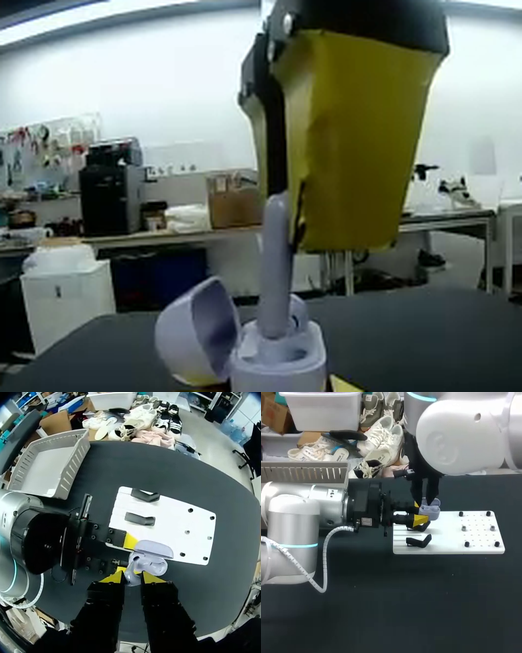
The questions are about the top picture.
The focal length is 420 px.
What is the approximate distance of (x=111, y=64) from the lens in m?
3.232

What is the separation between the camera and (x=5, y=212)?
309.7 cm

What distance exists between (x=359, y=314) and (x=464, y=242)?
2479 mm

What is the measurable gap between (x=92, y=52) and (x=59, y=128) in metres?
0.720

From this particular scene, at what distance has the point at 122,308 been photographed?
2625 millimetres

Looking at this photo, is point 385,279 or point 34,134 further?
point 34,134

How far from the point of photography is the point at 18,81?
326.4 centimetres

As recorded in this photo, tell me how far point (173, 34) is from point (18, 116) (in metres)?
1.572

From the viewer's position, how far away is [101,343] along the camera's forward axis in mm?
541

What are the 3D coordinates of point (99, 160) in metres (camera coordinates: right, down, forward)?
(-1.139, -0.266, 2.760)

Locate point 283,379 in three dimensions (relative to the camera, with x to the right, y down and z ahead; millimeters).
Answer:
(5, 39, 82)

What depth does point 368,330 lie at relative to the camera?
0.519m

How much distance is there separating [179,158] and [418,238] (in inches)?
78.09

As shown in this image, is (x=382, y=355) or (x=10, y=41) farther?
(x=10, y=41)

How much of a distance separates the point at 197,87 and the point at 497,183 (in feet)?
7.693

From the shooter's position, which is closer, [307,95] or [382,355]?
[307,95]

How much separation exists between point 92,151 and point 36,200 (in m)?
0.852

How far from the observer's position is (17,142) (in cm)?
319.7

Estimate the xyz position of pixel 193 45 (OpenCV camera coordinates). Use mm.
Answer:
(-561, -1231, 3214)

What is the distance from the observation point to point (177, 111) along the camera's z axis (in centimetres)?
318.0

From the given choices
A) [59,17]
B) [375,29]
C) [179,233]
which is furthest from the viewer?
[59,17]

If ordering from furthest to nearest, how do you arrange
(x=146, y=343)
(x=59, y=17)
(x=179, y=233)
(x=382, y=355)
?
(x=59, y=17) > (x=179, y=233) > (x=146, y=343) > (x=382, y=355)

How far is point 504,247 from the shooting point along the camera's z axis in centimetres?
263.6
